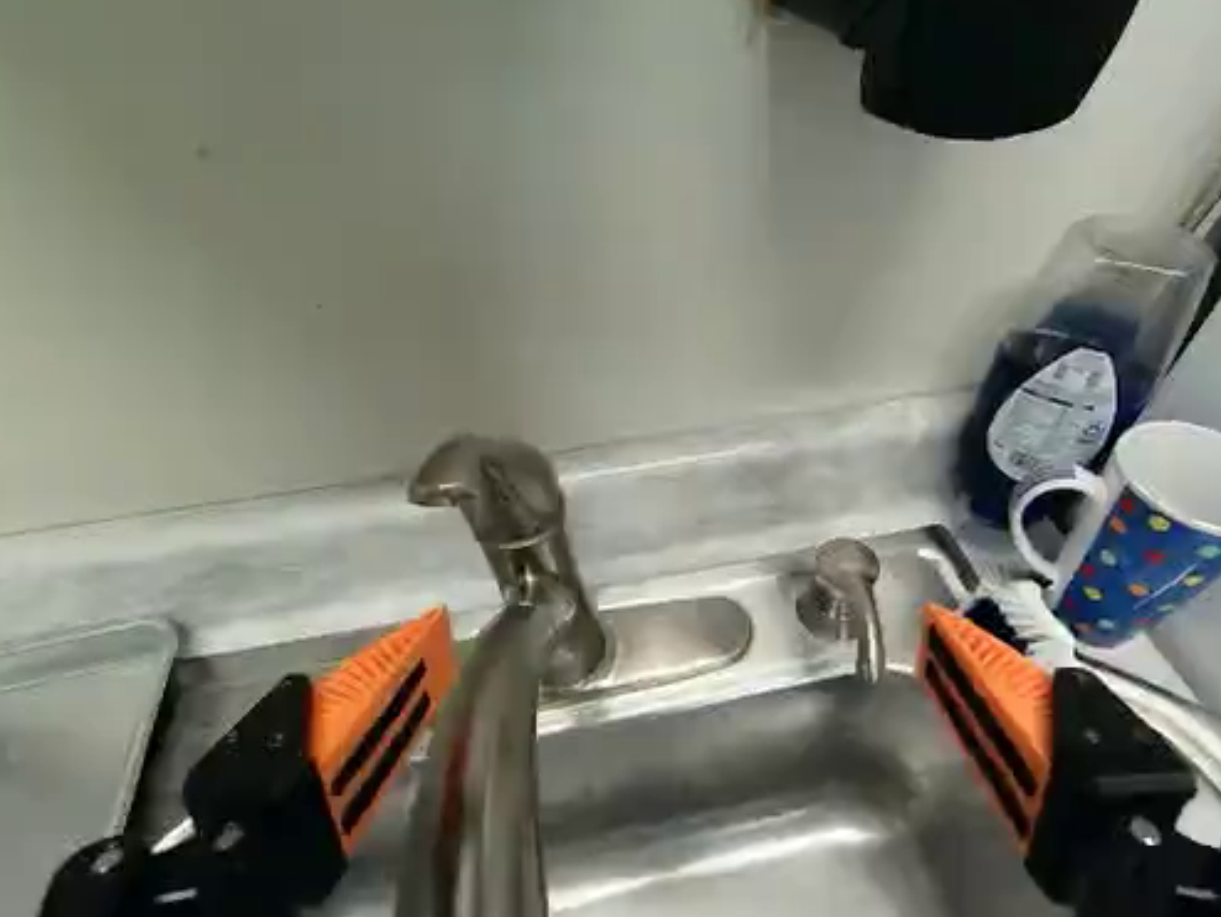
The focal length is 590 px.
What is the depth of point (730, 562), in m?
0.468
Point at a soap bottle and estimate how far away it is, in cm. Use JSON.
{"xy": [1098, 329], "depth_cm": 32.7}
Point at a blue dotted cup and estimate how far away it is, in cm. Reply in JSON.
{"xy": [1187, 498], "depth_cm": 32.2}
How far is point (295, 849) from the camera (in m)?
0.110
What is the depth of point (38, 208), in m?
0.244
